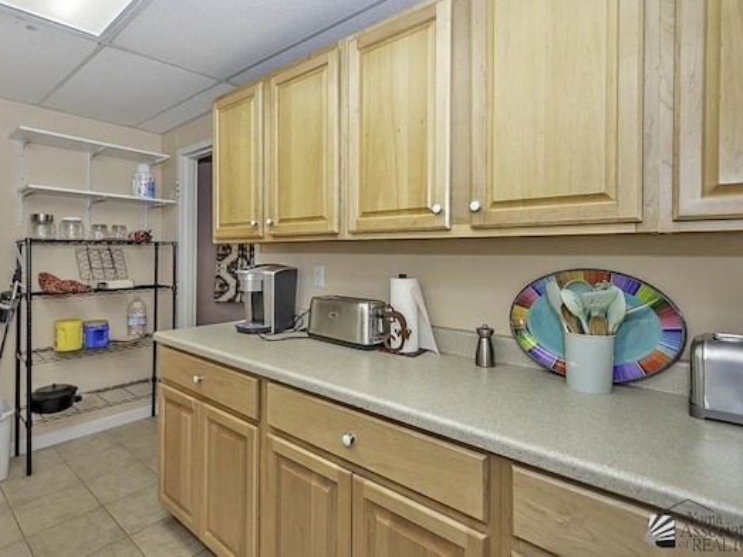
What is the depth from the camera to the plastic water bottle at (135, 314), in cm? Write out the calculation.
Opposite edges: (136, 296), (136, 336)
Physical span parallel to the image plane: about 30.1 cm
Span in the image = 336 - 296 = 40 px
Focal length: about 430 px
Depth = focal length * physical span / span in the image = 430 * 30.1 / 40 = 323.6 cm
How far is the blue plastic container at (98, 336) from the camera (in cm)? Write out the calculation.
Opposite edges: (96, 320), (96, 348)
Physical span parallel to the image plane: about 19.7 cm
Span in the image = 348 - 320 = 28 px
Depth = focal length * physical span / span in the image = 430 * 19.7 / 28 = 302.5 cm
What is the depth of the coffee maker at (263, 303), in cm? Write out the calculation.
Opposite edges: (267, 264), (267, 333)
Physical span parallel to the image plane: about 34.0 cm
Span in the image = 333 - 264 = 69 px
Depth = focal length * physical span / span in the image = 430 * 34.0 / 69 = 211.9 cm
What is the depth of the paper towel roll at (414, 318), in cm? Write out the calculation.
Opposite edges: (398, 274), (418, 352)
Physical span parallel to the image plane: about 31.1 cm
Span in the image = sqrt((418 - 398)^2 + (352 - 274)^2) = 81 px
Depth = focal length * physical span / span in the image = 430 * 31.1 / 81 = 165.1 cm
